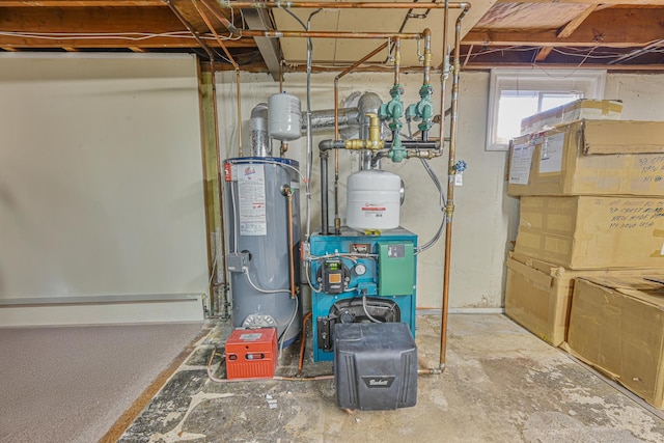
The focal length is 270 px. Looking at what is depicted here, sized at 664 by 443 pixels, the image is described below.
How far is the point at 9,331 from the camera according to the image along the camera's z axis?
7.27 ft

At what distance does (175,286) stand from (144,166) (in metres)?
1.08

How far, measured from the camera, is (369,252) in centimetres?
166

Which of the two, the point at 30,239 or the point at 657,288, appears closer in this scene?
the point at 657,288

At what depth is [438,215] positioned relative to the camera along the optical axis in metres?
2.45

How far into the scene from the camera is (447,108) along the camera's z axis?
7.69ft

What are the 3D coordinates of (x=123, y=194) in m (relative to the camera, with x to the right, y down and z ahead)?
(-1.80, -0.23, 2.30)

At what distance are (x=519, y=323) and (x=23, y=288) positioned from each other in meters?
4.31

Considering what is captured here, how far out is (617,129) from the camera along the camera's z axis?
169 centimetres

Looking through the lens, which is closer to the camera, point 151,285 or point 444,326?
point 444,326

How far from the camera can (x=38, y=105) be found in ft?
7.23

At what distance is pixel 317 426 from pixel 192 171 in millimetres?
2093

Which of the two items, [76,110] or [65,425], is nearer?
[65,425]

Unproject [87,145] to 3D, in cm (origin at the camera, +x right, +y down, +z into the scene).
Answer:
(-207, -64, 226)

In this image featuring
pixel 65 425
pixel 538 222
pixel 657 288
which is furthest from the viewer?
pixel 538 222

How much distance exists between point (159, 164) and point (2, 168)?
4.22ft

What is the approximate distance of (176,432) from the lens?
1258mm

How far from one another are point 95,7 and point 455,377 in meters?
3.57

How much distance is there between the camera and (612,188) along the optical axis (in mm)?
1745

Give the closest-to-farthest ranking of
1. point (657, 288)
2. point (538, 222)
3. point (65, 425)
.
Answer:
point (65, 425) < point (657, 288) < point (538, 222)

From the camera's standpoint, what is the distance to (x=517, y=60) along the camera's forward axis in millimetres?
2326

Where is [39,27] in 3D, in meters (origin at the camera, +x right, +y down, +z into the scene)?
(-2.17, -1.44, 1.98)

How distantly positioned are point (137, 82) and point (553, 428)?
11.7 feet
